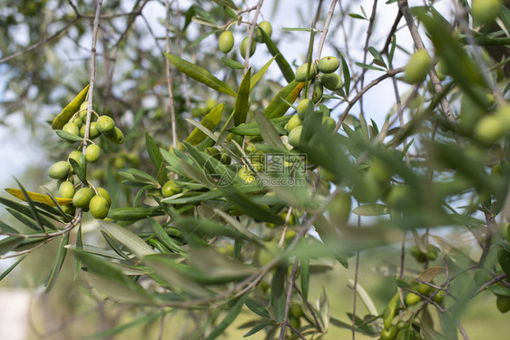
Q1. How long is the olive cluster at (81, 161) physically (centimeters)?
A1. about 8.9 centimeters

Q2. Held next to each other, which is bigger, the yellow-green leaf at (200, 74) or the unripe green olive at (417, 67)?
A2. the yellow-green leaf

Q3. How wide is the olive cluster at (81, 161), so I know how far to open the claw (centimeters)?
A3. about 5.7 centimeters

